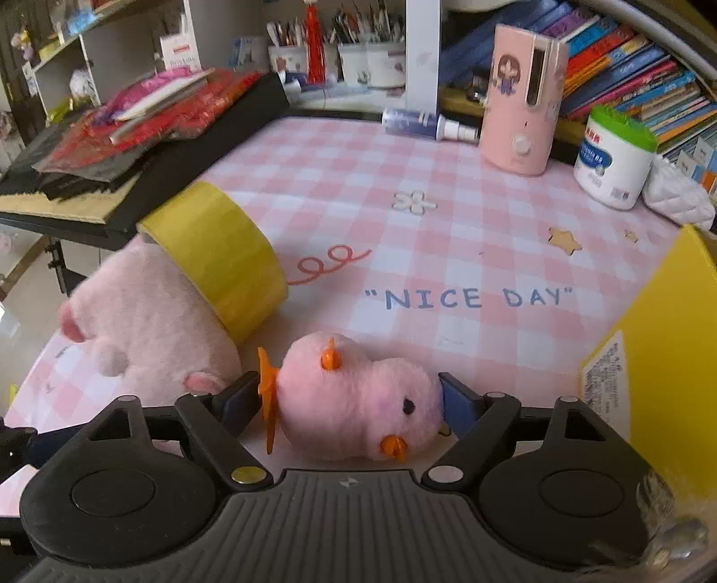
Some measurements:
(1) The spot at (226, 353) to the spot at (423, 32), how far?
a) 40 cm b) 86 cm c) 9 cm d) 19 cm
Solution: a)
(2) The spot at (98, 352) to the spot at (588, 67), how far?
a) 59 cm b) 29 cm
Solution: a)
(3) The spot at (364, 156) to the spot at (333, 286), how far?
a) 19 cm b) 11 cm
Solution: a)
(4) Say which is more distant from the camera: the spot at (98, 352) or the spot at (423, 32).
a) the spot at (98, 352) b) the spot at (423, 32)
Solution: b)
